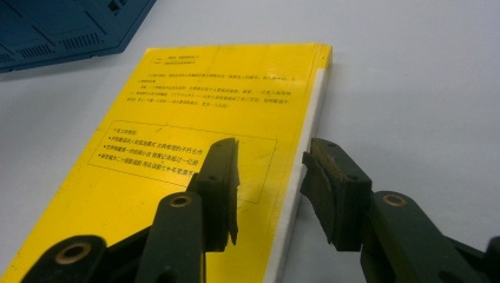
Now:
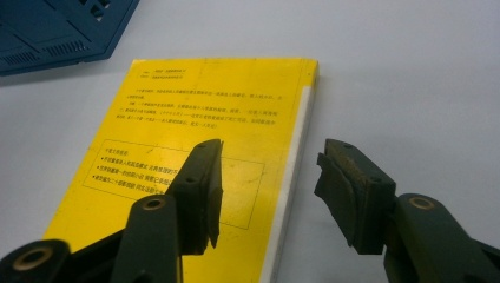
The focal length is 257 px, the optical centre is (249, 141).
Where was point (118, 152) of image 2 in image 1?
[126, 132]
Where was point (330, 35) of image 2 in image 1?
[343, 27]
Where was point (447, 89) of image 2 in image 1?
[464, 72]
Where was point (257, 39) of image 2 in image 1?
[270, 32]
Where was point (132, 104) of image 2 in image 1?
[143, 87]
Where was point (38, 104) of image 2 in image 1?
[48, 94]
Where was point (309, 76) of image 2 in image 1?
[323, 59]
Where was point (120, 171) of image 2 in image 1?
[127, 149]
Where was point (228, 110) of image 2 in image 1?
[240, 91]
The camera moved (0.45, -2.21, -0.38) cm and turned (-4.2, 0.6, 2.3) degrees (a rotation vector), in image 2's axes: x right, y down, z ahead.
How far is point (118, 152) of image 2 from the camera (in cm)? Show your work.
Same point in image 1: (126, 132)
Lens distortion: small
Without the rotation = (126, 132) rotated by (4.2, -0.6, -2.3) degrees = (121, 118)
Shift in y = 118 - 152 = -34 px
Pixels from centre = 118 - 141 = -23 px
Depth = (focal length · move down - pixels from centre · move ahead) / shift = (257 · (-2.21) - (-23) · (-0.38)) / (-34) = (-567.97 - 8.74) / (-34) = -576.71 / (-34) = 17.0 cm
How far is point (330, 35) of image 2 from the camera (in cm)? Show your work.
Same point in image 1: (343, 27)
Lens distortion: small
Without the rotation = (343, 27) rotated by (4.2, -0.6, -2.3) degrees = (338, 0)
Shift in y = 0 - 35 = -35 px
Pixels from centre = 0 - 141 = -141 px
Depth = (focal length · move down - pixels from centre · move ahead) / shift = (257 · (-2.21) - (-141) · (-0.38)) / (-35) = (-567.97 - 53.58) / (-35) = -621.55 / (-35) = 17.8 cm
